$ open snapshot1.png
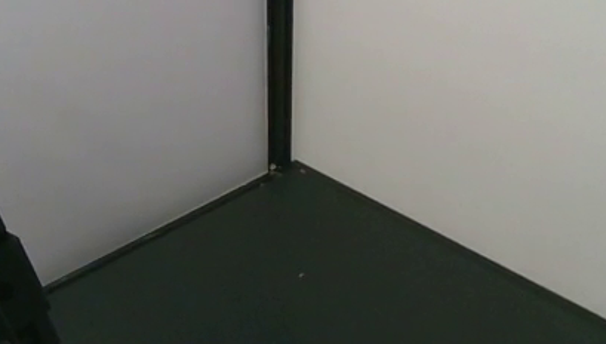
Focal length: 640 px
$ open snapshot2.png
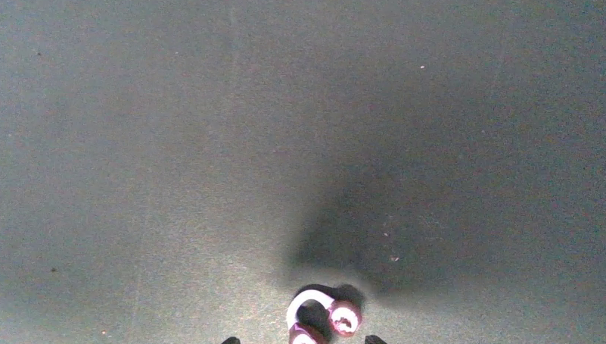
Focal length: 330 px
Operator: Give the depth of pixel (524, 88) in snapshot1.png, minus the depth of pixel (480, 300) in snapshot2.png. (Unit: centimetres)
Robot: 62.6
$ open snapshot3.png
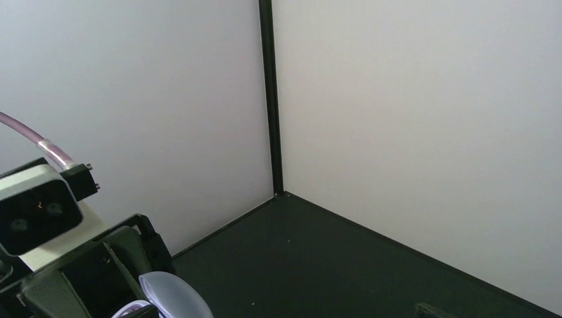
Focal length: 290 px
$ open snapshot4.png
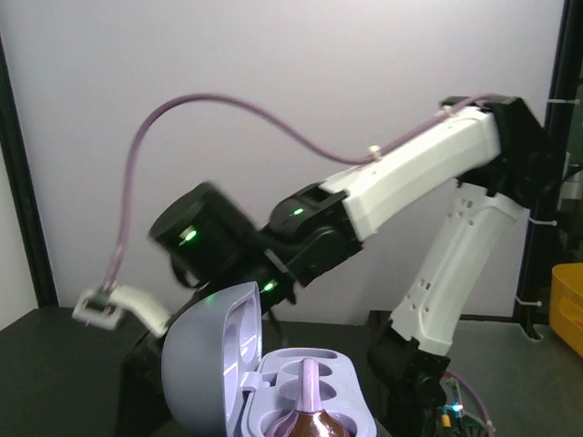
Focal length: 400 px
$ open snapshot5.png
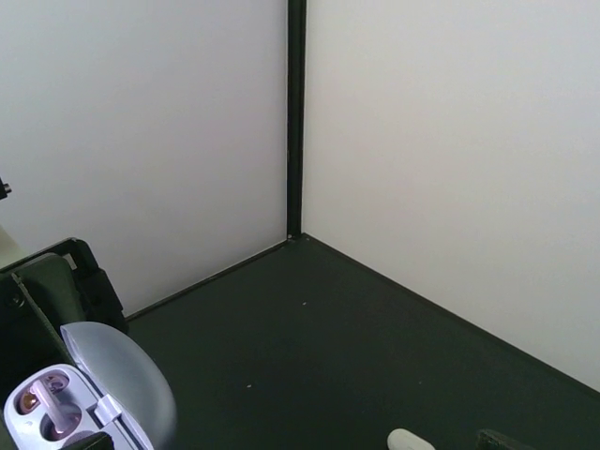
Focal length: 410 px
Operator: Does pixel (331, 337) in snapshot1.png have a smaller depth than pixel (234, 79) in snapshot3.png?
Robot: Yes
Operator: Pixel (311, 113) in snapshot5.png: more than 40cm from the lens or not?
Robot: Yes
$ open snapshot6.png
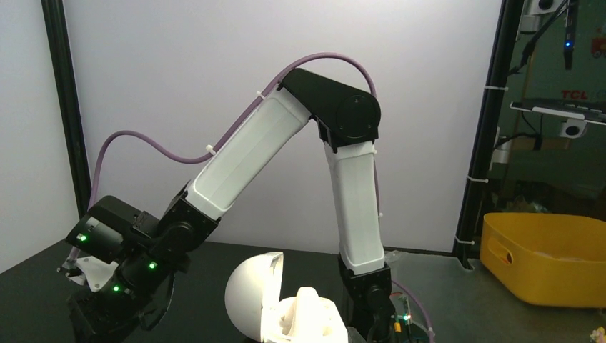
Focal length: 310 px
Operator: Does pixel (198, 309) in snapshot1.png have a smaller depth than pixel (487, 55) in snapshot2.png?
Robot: No
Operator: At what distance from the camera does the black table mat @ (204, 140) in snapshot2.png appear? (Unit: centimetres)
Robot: 13.9
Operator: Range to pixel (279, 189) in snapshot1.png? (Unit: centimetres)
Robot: 99.5
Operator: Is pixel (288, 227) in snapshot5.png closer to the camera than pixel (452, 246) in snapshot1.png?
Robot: No
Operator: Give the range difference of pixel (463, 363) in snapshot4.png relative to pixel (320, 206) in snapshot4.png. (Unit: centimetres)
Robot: 29.1
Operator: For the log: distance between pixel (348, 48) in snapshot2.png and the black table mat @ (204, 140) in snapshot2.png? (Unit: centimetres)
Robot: 7.0
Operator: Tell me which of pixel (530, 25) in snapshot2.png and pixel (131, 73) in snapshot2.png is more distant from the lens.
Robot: pixel (131, 73) in snapshot2.png
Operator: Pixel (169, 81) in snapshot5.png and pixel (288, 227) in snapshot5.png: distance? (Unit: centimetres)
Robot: 50.5
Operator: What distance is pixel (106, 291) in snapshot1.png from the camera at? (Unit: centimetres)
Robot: 78.4
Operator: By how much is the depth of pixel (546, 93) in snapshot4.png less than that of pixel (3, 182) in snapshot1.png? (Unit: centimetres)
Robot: 11.2
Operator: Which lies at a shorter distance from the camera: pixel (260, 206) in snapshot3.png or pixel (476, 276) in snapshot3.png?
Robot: pixel (476, 276) in snapshot3.png
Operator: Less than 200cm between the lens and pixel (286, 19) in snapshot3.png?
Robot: Yes
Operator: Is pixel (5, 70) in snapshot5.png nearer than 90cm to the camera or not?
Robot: Yes
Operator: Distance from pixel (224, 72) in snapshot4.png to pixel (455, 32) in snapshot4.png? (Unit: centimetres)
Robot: 40.3
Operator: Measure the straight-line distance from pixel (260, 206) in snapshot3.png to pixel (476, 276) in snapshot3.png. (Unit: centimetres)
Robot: 65.0
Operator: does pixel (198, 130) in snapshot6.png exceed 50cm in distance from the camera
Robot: Yes
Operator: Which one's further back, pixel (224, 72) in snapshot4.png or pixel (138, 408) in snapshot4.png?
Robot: pixel (224, 72) in snapshot4.png
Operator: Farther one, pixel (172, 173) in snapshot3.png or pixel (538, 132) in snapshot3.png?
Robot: pixel (172, 173) in snapshot3.png
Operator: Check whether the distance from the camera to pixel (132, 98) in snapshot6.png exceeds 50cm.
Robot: Yes
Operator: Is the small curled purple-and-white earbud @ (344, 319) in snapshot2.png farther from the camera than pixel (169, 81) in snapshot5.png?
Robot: No
